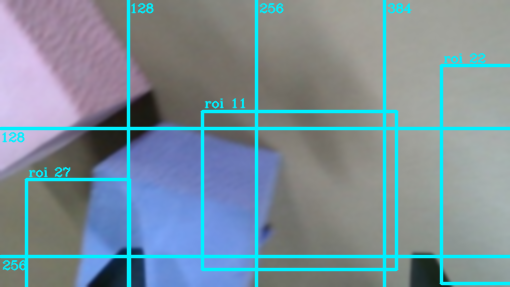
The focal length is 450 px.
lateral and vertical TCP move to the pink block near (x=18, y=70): 3 inches left and 3 inches up.
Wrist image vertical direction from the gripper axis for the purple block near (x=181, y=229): Up.
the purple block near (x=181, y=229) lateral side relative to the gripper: Left.
